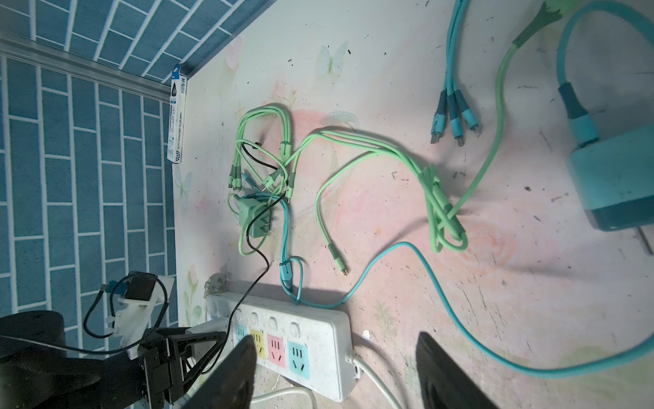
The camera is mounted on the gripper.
how far sideways is the power strip from the tool tip
Options: 3 cm to the left | 3 cm to the right
3 cm to the left
how far forward along the tool axis is the blue USB block relative to the finger tips
Options: 4 cm | 6 cm
6 cm
You're trying to reach the blue USB block. Move left or right?
Options: right | left
right
